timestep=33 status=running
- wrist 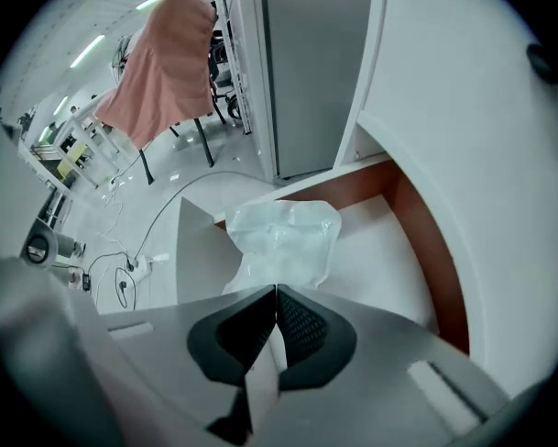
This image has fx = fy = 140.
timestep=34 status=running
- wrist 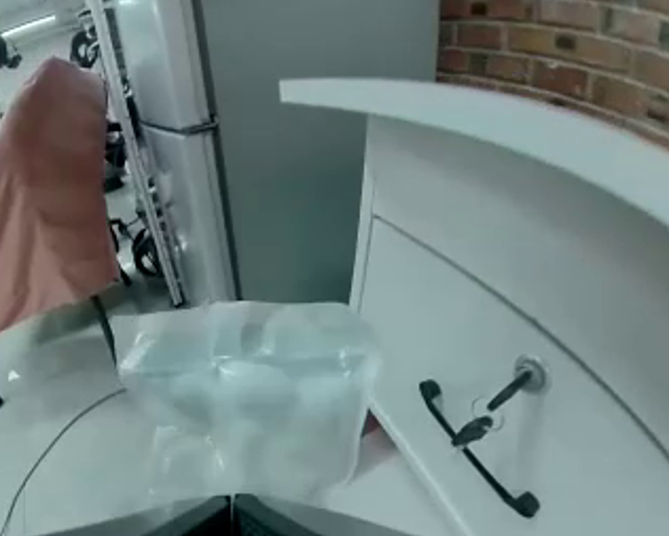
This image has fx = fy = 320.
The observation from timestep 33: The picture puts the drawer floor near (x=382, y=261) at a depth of 194 millimeters.
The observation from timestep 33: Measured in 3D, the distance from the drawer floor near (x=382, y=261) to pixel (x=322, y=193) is 156 millimeters.
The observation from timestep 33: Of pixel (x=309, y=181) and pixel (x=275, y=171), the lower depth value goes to pixel (x=309, y=181).
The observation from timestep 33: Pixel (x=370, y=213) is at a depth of 226 millimeters.
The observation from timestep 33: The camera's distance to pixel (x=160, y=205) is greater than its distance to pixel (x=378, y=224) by 455 millimeters.
